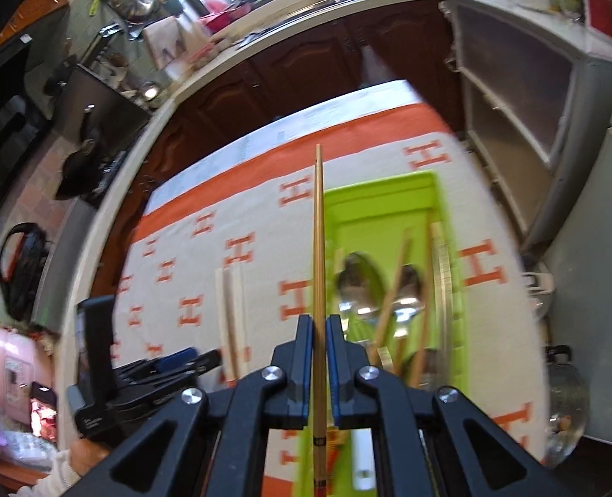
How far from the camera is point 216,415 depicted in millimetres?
63

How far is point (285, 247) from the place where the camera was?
30.1 centimetres

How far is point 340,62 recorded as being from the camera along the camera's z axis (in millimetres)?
748

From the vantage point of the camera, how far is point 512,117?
45.5cm

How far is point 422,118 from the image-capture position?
303 millimetres

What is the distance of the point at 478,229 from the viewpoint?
0.206m

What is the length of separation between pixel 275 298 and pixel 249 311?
0.038 m

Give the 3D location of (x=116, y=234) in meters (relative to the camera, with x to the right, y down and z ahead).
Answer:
(-0.518, -0.043, 0.568)

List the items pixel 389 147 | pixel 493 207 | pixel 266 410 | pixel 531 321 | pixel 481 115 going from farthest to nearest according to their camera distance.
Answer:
pixel 481 115 → pixel 389 147 → pixel 493 207 → pixel 531 321 → pixel 266 410

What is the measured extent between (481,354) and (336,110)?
41.7 centimetres

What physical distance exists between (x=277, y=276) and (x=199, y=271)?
142 millimetres

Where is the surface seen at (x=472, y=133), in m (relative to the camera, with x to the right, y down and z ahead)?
(0.698, -0.495, 0.850)

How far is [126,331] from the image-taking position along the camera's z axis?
1.293 ft

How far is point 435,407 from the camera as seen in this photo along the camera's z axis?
0.058 metres

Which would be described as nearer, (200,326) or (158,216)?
(200,326)

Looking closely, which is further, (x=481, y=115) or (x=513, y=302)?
(x=481, y=115)

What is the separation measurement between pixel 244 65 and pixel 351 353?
99.2 cm

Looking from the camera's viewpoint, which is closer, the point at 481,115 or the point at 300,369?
the point at 300,369

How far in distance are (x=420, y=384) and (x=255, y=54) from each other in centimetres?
99.9

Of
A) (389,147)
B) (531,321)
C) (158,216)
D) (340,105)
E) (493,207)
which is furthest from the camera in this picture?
(158,216)

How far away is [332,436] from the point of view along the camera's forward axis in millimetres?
163

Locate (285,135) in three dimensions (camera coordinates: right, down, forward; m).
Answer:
(-0.039, -0.202, 0.431)

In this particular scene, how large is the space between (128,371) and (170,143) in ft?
2.834
